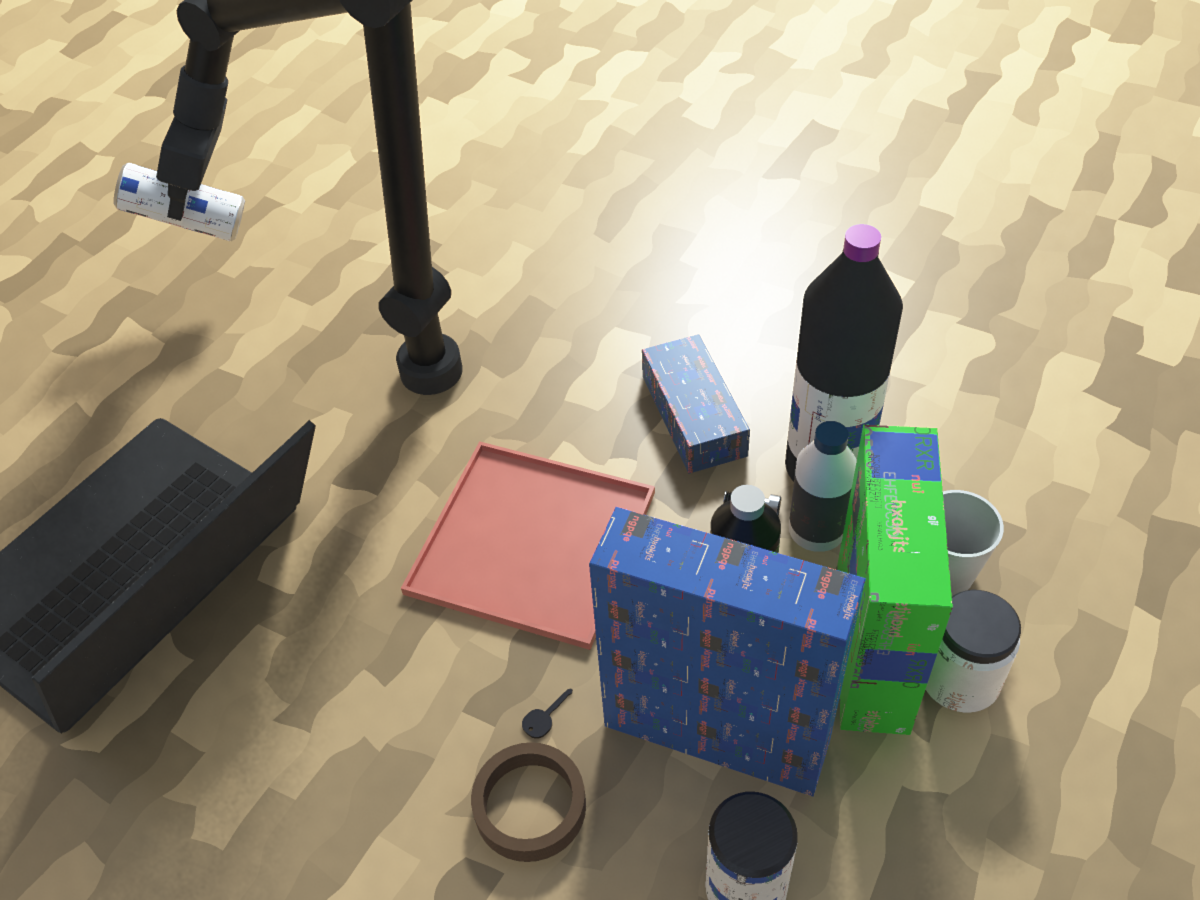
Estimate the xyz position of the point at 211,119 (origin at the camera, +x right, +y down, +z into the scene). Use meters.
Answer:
(-0.413, -0.351, 1.313)

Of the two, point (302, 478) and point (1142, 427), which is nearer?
point (302, 478)

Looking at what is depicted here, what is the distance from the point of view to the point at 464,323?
4.725 feet

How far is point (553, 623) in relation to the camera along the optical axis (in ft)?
3.863

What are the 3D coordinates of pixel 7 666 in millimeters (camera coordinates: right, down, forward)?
(-558, 204, 1165)

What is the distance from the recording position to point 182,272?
151.8cm

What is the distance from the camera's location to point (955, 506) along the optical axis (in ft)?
3.818

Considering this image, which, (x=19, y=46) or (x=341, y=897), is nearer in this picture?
(x=341, y=897)

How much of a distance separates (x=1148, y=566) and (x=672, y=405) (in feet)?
1.604

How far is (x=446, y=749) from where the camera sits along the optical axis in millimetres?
1105

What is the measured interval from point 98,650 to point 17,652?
7.75 inches

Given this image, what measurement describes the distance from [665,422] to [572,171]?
447 millimetres

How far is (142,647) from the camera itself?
3.774 ft

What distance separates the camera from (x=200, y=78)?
128.0cm

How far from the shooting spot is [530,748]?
107.5 centimetres

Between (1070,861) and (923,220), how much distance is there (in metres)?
0.795

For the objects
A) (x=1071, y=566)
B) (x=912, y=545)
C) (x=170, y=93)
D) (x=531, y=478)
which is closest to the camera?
(x=912, y=545)
